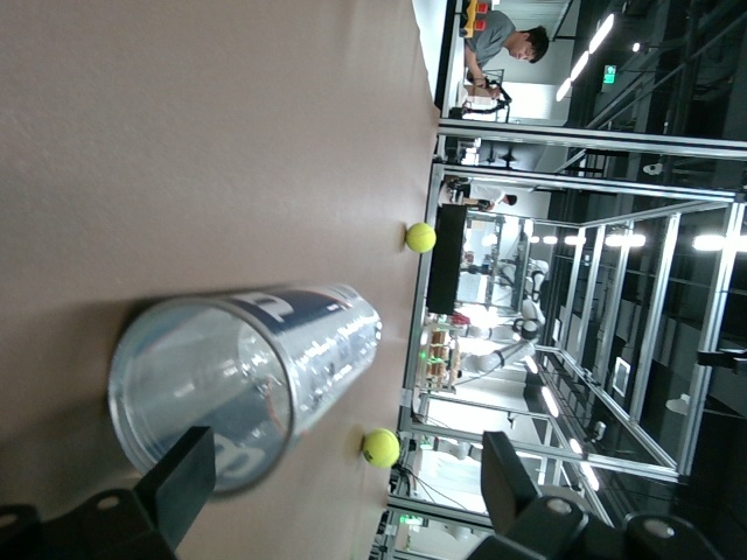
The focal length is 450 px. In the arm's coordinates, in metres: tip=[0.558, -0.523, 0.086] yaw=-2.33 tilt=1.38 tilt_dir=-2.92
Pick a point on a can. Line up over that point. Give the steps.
Can: at (252, 366)
Where the gripper would land: (130, 413)
Error right in the picture: about 0.080 m
Error up in the picture: about -0.060 m, ignoring height (the point only appears above the landing spot because of the viewpoint)
Picture right, in the arm's axes = (cos(yaw), sin(yaw)) = (cos(-2.33), sin(-2.33)) = (-0.688, -0.725)
Picture up, in the arm's axes = (-sin(yaw), cos(yaw)) = (0.725, -0.688)
Move = error right * picture right + error up * picture up = 0.080 * (-0.688, -0.725) + (-0.060) * (0.725, -0.688) = (-0.099, -0.017) m
New position = tip + move = (0.558, -0.523) + (-0.099, -0.017) = (0.459, -0.540) m
Length of the move = sqrt((-0.099)^2 + (-0.017)^2) = 0.100 m
Already lined up (within 0.02 m)? 0.100 >= 0.02, so no
